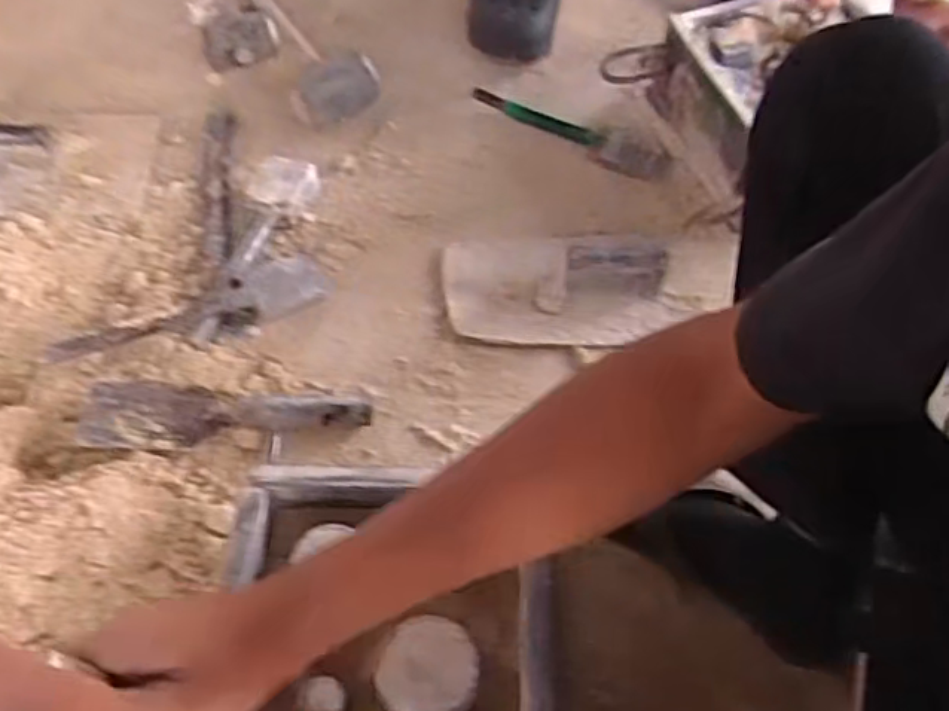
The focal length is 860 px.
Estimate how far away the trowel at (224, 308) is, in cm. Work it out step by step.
Opposite edges: (53, 360), (309, 259)
Real size across the line of sight ≈ 27.9 cm
Size in the image = √((309 − 53)² + (360 − 259)²) = 275 px
Distance = focal length × real size ÷ size in the image = 860 × 27.9 ÷ 275 = 87.3 cm
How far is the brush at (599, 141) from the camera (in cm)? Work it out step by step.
Opposite edges: (471, 94), (668, 168)
Real size across the line of sight ≈ 25.6 cm
Size in the image = √((668 − 471)² + (168 − 94)²) = 210 px
Distance = focal length × real size ÷ size in the image = 860 × 25.6 ÷ 210 = 104.8 cm
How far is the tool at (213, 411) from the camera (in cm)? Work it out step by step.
Opposite edges: (79, 416), (373, 414)
Real size across the line of sight ≈ 28.6 cm
Size in the image = √((373 − 79)² + (416 − 414)²) = 294 px
Distance = focal length × real size ÷ size in the image = 860 × 28.6 ÷ 294 = 83.7 cm
